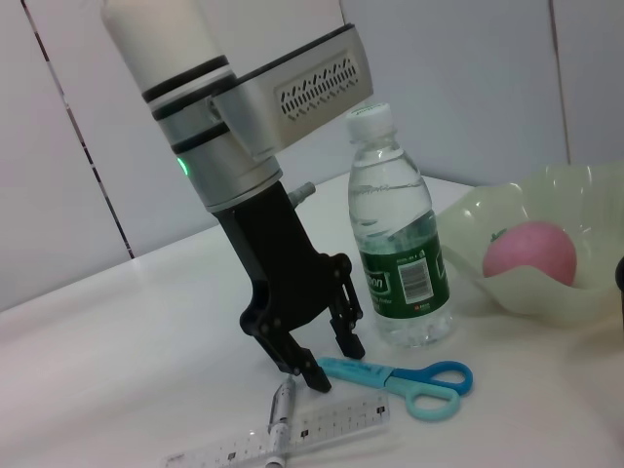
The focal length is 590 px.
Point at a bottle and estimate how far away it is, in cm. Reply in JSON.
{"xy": [399, 245], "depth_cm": 40.1}
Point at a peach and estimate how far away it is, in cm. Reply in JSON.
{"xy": [531, 255], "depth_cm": 42.1}
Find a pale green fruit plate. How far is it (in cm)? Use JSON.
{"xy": [546, 293], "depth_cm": 39.4}
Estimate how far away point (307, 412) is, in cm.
41.0
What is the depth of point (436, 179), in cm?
79.9
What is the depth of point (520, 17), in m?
0.563
